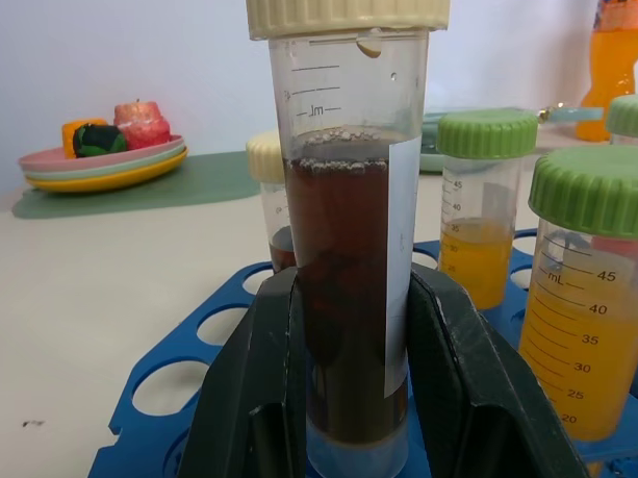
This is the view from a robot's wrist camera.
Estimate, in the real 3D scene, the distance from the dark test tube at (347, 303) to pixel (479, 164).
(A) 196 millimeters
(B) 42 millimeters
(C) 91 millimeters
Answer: (C)
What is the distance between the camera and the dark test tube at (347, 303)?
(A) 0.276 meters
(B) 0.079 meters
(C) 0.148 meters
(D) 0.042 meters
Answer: (B)
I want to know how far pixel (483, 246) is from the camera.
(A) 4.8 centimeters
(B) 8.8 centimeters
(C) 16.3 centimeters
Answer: (C)
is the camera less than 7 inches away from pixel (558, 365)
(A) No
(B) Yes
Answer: (B)
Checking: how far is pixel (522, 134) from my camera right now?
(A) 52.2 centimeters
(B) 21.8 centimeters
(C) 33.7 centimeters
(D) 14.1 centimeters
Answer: (D)
